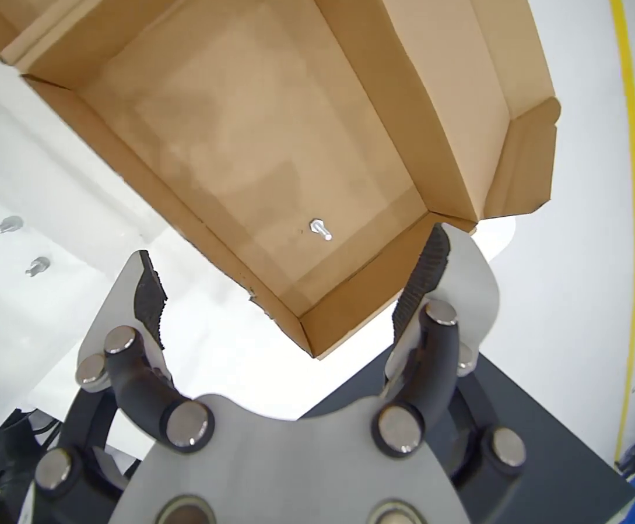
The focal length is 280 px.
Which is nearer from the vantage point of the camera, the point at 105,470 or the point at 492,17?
the point at 105,470

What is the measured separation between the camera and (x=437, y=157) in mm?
257

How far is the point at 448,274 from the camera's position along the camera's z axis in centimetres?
9.4

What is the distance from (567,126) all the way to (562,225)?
0.783 ft

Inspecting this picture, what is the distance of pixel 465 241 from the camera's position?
0.104 metres

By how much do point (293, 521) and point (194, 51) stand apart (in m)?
0.281

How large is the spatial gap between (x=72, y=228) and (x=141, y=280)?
0.672 feet

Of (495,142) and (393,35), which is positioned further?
(495,142)

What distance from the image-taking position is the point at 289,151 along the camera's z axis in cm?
25.7

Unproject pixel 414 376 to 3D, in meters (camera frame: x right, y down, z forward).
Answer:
(0.023, 0.029, 0.074)

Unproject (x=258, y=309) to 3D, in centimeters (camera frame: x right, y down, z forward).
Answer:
(-7.4, 5.5, 32.5)

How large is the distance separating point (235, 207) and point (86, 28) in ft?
0.537

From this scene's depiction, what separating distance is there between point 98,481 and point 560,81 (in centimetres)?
83.8

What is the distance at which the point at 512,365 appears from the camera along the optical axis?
2.935 ft

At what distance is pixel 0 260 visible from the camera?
0.709 feet

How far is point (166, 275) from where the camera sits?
273 millimetres

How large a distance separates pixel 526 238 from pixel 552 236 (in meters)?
0.082

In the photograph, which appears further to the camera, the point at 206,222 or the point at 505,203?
the point at 505,203

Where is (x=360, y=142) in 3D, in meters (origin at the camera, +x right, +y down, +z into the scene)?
(0.040, -0.120, 0.275)

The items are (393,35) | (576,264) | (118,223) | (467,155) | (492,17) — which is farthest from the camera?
(576,264)

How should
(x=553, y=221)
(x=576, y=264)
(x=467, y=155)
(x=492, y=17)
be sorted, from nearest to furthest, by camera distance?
(x=467, y=155), (x=492, y=17), (x=553, y=221), (x=576, y=264)

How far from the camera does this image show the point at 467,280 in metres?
0.094

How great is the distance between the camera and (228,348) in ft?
1.099
